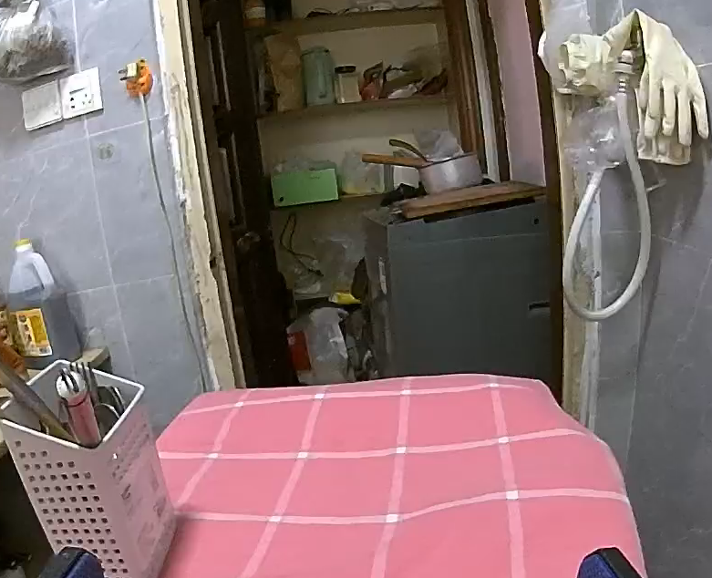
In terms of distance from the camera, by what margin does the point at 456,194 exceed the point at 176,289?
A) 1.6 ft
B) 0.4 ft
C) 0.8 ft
A
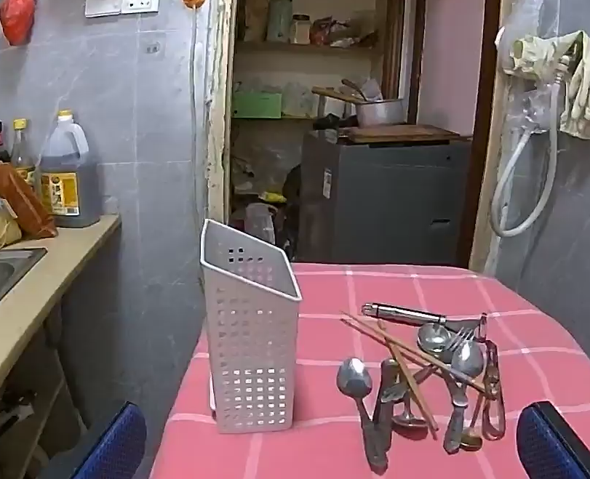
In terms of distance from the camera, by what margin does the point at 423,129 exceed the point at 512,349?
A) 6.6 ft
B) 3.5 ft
B
